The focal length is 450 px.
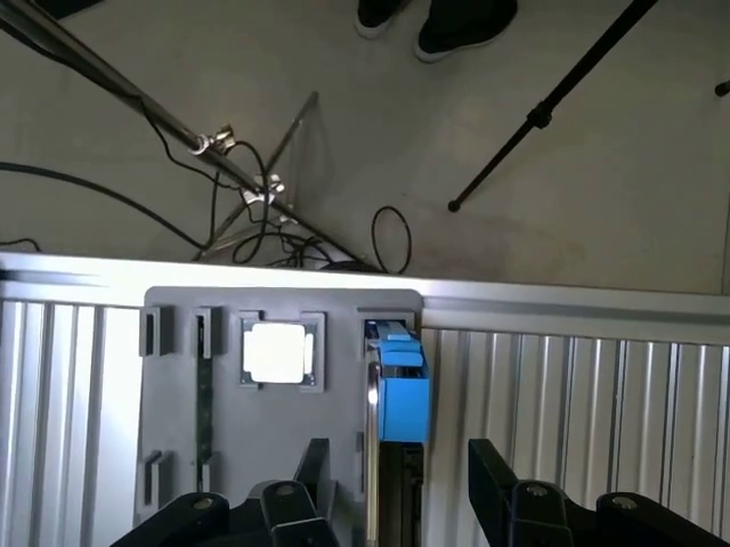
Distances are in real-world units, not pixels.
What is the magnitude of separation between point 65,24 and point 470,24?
3.504ft

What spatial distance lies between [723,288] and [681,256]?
13.6 cm

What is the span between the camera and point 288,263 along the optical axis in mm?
1112

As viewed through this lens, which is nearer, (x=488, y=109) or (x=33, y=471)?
(x=33, y=471)

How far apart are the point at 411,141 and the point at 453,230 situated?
25.8 centimetres

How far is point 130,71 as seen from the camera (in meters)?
1.180

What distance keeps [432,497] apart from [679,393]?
20.4 cm

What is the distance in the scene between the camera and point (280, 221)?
1111mm

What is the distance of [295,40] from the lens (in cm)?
118.0

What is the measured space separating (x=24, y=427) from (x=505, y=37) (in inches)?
51.29

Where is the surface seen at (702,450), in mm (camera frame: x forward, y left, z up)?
(338, -257, -131)

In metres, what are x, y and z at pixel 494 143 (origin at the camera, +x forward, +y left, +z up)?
(1.176, -0.343, 0.357)

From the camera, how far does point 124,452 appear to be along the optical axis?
0.340 metres

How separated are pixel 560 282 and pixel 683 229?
357 mm

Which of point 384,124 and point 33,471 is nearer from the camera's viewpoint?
point 33,471

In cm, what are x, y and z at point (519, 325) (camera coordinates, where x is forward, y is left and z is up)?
(33.9, -11.8, -3.5)

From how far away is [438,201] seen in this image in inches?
45.99

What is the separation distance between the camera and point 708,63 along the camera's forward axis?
118.6 centimetres

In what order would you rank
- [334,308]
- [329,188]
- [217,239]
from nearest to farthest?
[334,308] < [217,239] < [329,188]

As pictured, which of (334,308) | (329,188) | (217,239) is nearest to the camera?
(334,308)

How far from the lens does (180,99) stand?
1.175m

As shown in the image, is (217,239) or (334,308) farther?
(217,239)

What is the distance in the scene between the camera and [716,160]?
3.854ft
